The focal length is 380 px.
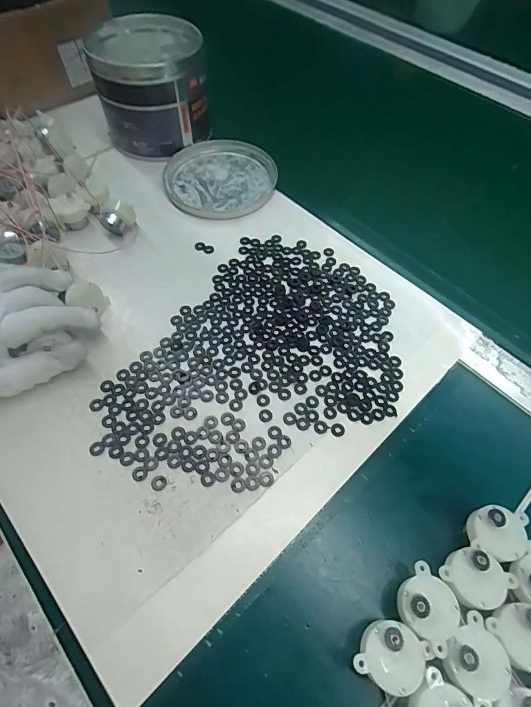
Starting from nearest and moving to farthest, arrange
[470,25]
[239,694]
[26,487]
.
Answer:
[239,694] → [26,487] → [470,25]

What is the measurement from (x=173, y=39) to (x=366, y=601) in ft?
1.993

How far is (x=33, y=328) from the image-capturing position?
0.289 meters

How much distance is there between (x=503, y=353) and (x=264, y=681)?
310mm

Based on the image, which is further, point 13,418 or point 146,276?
point 146,276

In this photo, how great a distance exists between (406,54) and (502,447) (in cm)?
69.3

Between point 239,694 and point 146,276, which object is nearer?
point 239,694

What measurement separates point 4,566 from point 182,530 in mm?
234

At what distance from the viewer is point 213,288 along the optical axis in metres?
0.368

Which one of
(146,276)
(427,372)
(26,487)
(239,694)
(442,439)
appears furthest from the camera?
(146,276)

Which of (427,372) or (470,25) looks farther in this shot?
(470,25)

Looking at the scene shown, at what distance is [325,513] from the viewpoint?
10.52 inches

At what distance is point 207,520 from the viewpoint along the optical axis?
26.2 centimetres

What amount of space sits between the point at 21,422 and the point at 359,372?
0.894 ft

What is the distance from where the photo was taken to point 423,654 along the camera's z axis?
208mm

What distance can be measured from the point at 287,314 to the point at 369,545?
19.9 cm

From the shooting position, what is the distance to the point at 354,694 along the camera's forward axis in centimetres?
21.7

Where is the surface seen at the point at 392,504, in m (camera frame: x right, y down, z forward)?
(0.091, 0.108, 0.273)

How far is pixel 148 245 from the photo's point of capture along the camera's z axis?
1.318 feet

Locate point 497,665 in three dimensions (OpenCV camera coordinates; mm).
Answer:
(126, 170, 207)

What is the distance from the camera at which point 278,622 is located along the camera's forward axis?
23.5 cm

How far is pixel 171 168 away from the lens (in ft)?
1.510

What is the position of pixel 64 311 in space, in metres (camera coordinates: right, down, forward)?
(-0.161, -0.034, 0.305)
